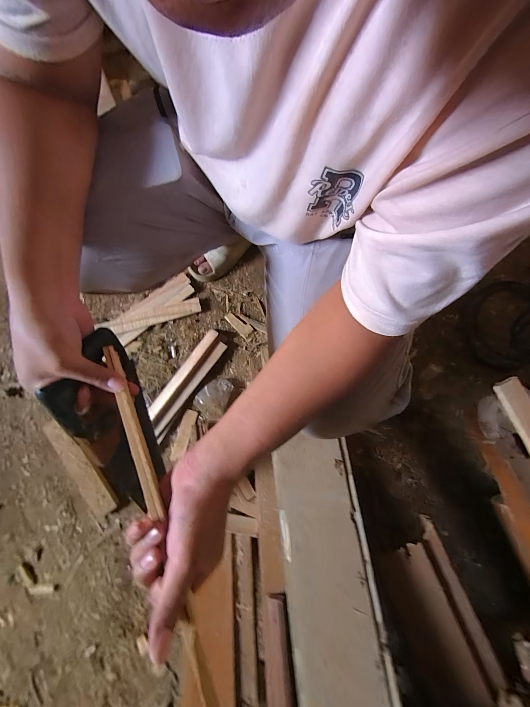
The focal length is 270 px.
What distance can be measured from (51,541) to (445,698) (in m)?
0.788

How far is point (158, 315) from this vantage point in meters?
0.700

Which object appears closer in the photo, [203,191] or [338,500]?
[203,191]

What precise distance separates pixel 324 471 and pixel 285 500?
0.274 ft

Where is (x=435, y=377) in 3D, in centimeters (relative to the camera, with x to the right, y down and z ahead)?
(45.2, 6.4, 71.3)

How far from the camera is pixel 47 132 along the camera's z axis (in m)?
0.287

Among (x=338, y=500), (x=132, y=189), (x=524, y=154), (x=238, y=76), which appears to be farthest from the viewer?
(x=338, y=500)

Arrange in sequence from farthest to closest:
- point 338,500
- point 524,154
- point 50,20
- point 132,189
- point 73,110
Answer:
point 338,500, point 132,189, point 73,110, point 50,20, point 524,154

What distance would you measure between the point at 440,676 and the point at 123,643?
60.8cm

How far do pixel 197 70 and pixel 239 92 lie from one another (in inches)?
1.91

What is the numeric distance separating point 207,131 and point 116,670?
0.977 meters

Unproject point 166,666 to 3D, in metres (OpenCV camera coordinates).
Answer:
(-0.206, 0.654, 0.561)

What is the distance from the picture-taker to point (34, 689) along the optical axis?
1.818 feet

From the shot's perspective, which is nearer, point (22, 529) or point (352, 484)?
point (352, 484)

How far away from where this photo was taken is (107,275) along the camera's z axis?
0.390 metres

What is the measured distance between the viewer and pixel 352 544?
0.426 meters

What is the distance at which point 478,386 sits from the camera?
2.571 feet

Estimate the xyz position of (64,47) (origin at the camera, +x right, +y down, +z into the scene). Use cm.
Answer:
(-18.8, -28.8, 25.3)

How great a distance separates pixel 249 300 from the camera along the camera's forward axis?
73.4cm

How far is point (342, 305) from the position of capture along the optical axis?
0.292 meters

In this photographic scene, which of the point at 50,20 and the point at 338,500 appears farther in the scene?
the point at 338,500

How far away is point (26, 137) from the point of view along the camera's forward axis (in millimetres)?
278

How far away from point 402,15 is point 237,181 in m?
0.228
